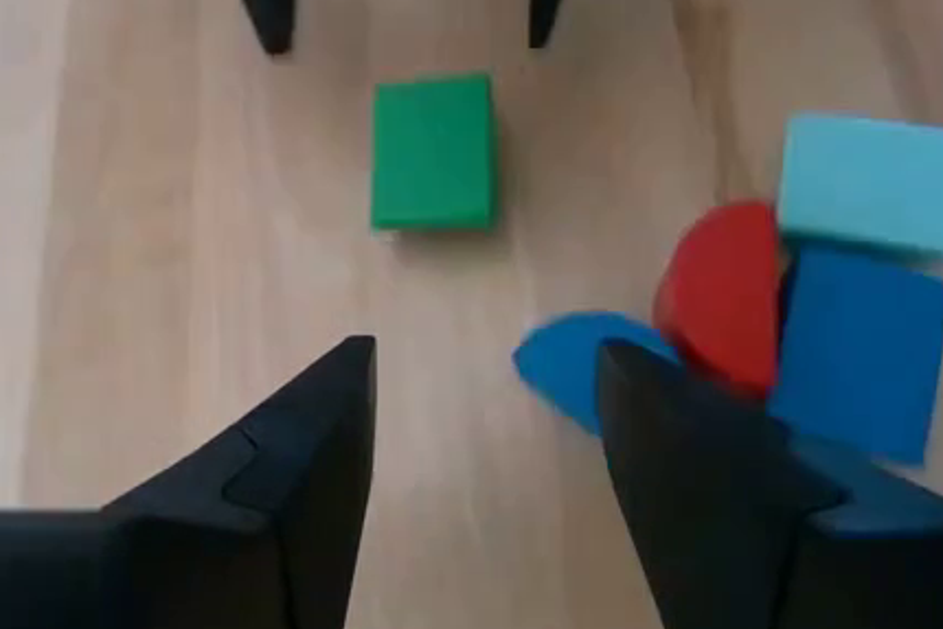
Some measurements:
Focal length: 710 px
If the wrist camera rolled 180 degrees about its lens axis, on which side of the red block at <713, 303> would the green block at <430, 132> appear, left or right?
right
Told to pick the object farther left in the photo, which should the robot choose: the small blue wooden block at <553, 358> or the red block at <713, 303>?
the small blue wooden block
